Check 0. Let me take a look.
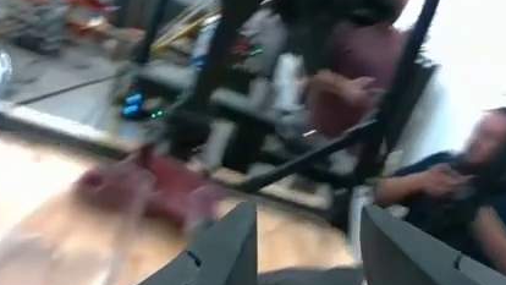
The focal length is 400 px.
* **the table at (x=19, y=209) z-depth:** 46 centimeters
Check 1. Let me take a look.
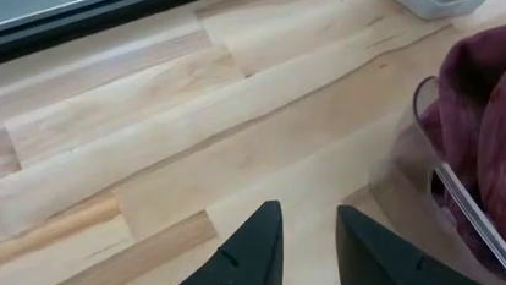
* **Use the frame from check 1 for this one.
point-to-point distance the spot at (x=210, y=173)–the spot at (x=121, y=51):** 14 centimeters
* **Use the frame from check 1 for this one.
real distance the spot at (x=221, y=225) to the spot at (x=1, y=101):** 20 centimeters
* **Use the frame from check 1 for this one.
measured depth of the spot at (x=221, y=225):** 29 centimeters
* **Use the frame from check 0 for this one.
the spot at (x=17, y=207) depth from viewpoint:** 46 centimeters
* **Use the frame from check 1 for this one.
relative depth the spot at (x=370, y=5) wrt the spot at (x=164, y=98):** 7 centimeters
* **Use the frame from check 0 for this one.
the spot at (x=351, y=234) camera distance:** 77 centimeters
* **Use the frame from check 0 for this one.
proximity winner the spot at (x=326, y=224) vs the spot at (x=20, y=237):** the spot at (x=20, y=237)
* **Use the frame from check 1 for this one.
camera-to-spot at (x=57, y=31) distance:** 34 centimeters
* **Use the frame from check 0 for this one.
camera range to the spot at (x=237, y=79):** 114 centimeters
